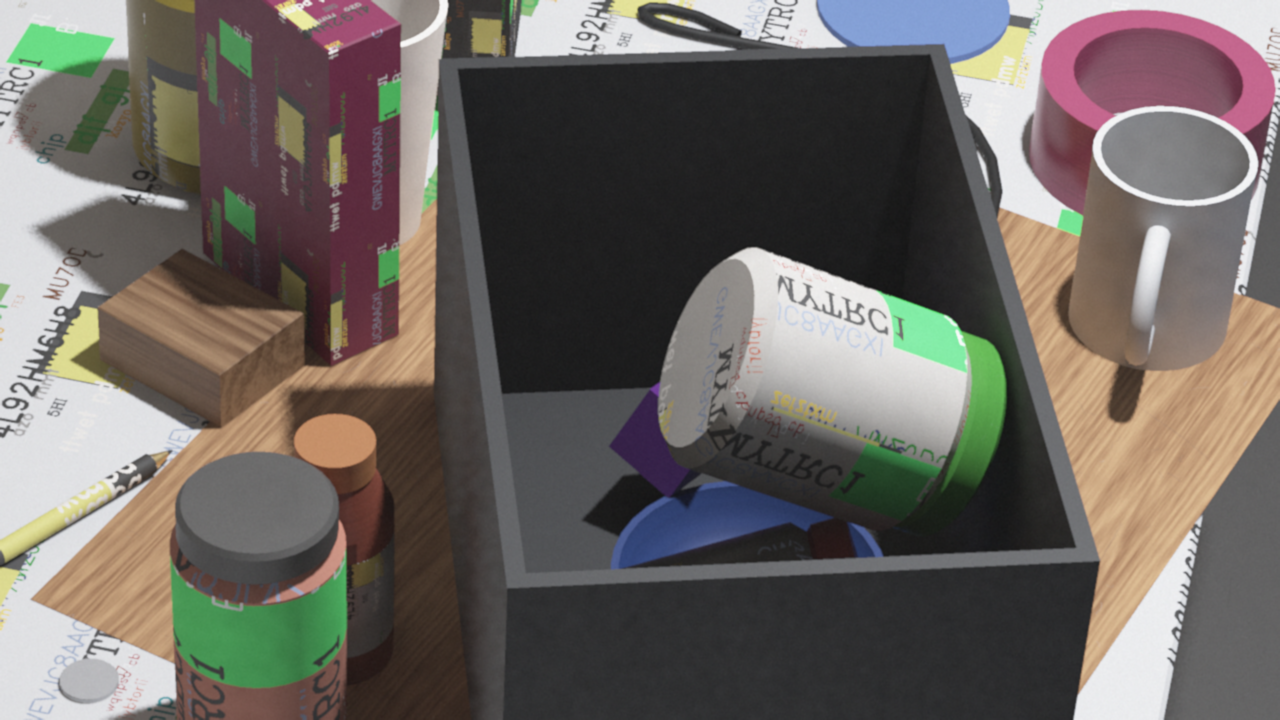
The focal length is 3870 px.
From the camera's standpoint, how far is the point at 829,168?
1.552m

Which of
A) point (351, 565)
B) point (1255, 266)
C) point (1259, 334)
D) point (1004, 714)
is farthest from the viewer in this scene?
point (1255, 266)

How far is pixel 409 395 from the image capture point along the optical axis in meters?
1.610

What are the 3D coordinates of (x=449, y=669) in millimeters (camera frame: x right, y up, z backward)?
(-73, -119, -1487)

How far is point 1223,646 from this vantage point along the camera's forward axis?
269.7 centimetres

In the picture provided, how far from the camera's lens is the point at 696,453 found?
4.483ft

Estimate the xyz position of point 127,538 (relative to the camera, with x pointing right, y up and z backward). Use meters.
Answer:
(-0.203, -0.071, -1.536)

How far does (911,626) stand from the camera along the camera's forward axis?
1.310 meters

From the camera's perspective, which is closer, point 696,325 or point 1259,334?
point 696,325

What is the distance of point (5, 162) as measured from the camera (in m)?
1.720

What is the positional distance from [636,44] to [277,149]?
27.8cm

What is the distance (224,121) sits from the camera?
161.1 cm

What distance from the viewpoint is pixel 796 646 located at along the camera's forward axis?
130.9 cm

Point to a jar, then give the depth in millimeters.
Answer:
(830, 396), 1354 millimeters

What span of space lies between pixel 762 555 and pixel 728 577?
112 mm

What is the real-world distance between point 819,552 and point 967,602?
0.101 metres

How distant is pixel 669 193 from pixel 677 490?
120 mm

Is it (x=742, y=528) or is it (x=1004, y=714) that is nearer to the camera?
(x=1004, y=714)

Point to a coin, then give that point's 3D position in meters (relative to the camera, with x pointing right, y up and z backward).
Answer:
(89, 680), at (-0.209, -0.122, -1.472)
